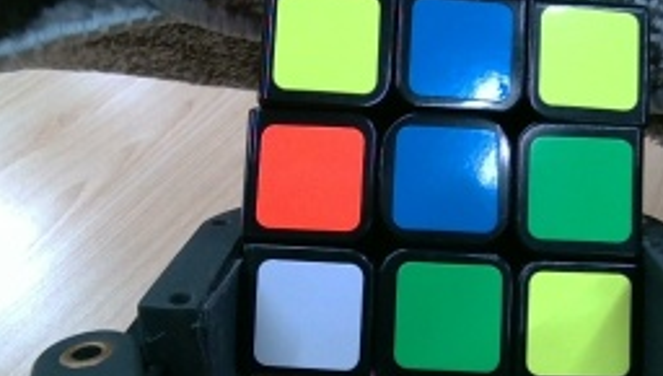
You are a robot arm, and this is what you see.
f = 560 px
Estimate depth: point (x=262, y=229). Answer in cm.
8.6 centimeters

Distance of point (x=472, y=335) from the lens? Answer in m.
0.080 meters

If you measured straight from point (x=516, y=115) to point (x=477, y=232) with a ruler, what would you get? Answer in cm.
1.9 centimeters

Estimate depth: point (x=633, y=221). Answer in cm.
8.1 centimeters

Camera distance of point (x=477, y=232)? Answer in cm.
8.2 centimeters

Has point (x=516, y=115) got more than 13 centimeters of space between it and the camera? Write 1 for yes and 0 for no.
0

